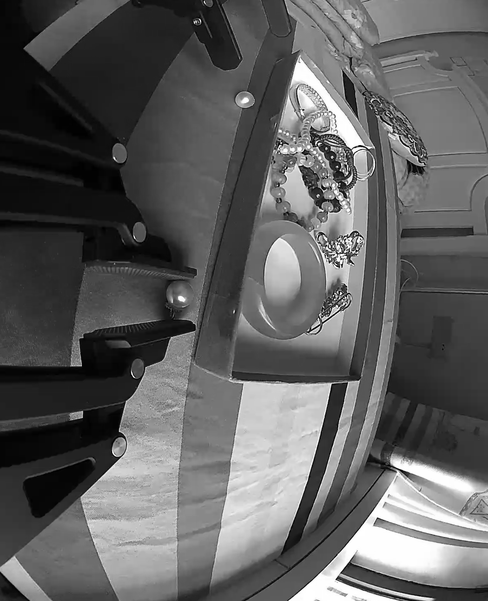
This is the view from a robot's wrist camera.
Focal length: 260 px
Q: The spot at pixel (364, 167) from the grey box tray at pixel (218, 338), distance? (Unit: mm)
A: 289 mm
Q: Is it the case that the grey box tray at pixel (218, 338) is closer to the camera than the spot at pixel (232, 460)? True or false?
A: True
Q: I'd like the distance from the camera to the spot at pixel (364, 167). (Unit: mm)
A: 269 mm
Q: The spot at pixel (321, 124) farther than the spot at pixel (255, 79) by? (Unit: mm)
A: 62 mm
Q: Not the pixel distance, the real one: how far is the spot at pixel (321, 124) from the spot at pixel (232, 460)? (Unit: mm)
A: 329 mm
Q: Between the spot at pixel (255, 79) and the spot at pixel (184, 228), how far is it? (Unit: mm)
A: 160 mm
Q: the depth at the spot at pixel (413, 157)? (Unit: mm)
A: 692 mm
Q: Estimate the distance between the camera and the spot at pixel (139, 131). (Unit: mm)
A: 107 mm
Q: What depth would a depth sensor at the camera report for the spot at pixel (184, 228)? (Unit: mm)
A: 132 mm
